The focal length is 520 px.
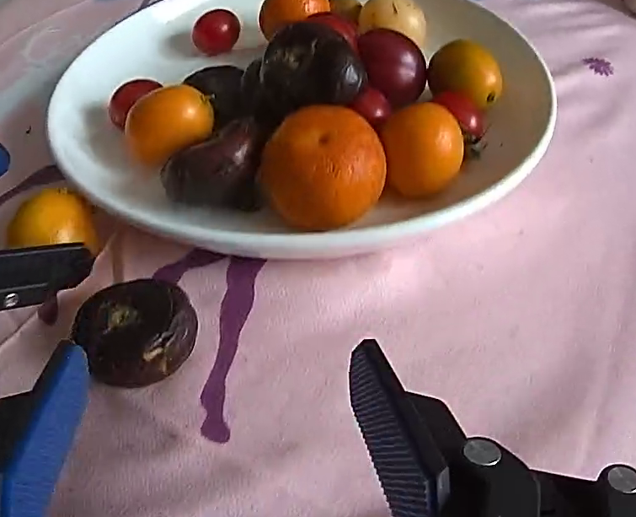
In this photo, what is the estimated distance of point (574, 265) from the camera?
0.655 ft

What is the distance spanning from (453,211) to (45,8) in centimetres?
43.2

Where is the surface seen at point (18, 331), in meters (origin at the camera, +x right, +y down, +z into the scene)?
(-0.116, 0.031, 0.179)

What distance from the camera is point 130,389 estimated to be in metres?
0.17

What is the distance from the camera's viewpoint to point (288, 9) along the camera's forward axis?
0.887 ft

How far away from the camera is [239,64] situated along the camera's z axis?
29.5cm

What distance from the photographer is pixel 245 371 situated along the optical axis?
0.17 metres

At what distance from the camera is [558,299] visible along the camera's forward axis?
189mm

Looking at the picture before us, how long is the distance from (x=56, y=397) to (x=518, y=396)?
0.462ft

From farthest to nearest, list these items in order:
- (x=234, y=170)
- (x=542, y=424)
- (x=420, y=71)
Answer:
(x=420, y=71)
(x=234, y=170)
(x=542, y=424)

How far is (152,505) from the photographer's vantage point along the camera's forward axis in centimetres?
13.8

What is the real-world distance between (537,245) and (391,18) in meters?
0.15

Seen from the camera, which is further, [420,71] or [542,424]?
[420,71]

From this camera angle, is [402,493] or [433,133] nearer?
[402,493]

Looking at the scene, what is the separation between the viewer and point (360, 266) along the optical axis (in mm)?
200

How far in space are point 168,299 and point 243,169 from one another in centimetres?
5.7

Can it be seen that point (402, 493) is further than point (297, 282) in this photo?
No

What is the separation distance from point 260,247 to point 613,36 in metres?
0.36

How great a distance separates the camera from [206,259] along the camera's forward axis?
0.20 m

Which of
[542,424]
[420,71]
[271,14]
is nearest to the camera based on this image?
[542,424]

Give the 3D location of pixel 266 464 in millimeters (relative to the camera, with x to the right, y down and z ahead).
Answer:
(-14, 63, 150)

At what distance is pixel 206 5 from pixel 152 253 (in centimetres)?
20.2

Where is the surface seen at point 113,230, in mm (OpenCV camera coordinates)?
(-88, -11, 212)
